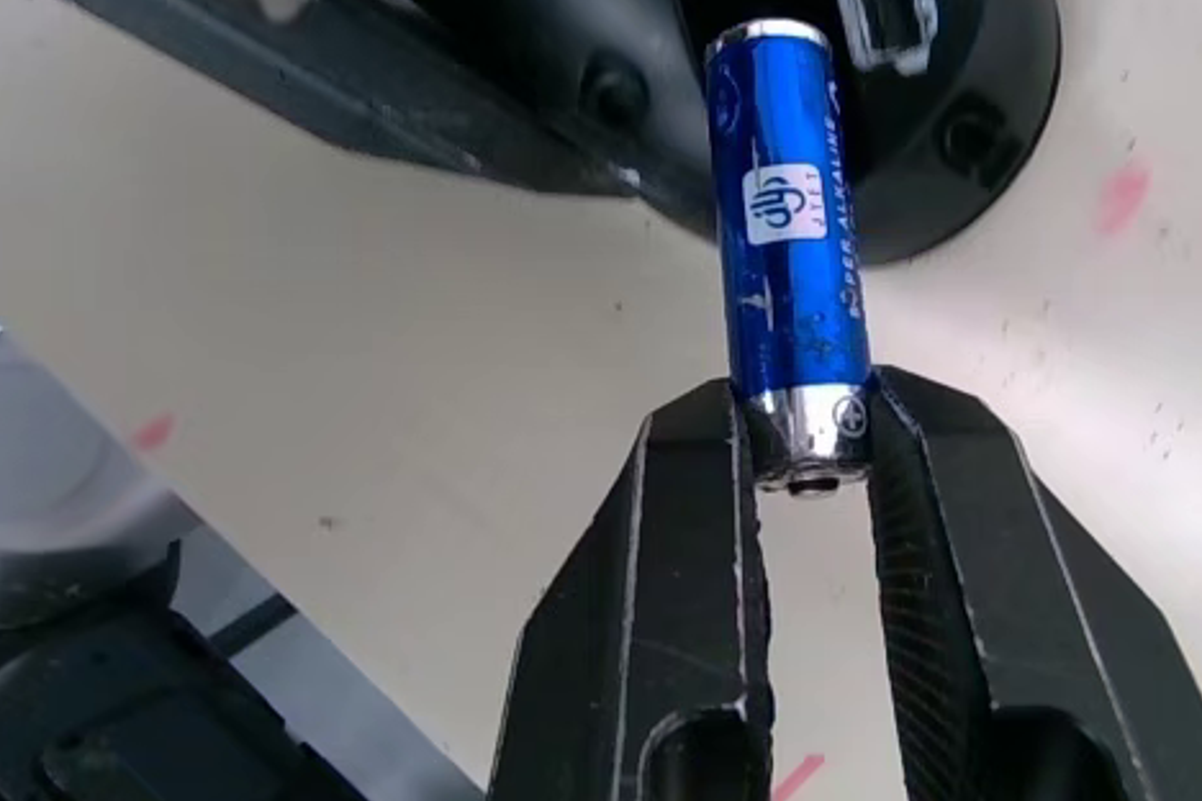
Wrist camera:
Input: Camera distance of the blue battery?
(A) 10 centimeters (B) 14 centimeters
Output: A
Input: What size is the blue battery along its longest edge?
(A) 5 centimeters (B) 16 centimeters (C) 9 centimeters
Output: A
